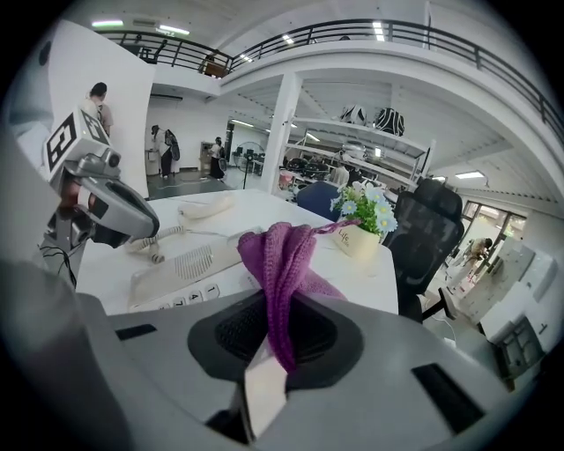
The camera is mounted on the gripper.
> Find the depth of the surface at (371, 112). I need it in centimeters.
approx. 208.8cm
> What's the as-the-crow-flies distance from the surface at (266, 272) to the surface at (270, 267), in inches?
approx. 0.2in
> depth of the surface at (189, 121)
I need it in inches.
approx. 120.7in
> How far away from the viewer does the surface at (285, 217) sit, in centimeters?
approx. 46.1cm
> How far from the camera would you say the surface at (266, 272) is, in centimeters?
approx. 9.5cm
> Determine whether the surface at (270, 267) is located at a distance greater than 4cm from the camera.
yes
